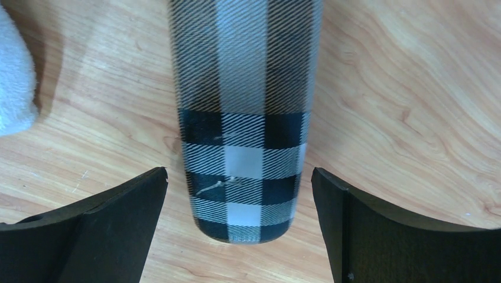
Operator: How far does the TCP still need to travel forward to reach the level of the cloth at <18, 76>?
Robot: Ignoring sideways offset, the cloth at <18, 76> is ahead of the fingertips along the tool axis by 0.4 inches.
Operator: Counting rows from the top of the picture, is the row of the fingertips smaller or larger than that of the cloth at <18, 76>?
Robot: The row number is larger for the fingertips.
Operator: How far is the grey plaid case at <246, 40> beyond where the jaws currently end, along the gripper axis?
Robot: The forward distance from the fingertips along the gripper's pointing direction to the grey plaid case at <246, 40> is 0.3 inches.
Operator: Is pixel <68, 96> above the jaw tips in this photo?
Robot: Yes.
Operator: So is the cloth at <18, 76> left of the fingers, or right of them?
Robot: Measured against the claw, the cloth at <18, 76> lies left.
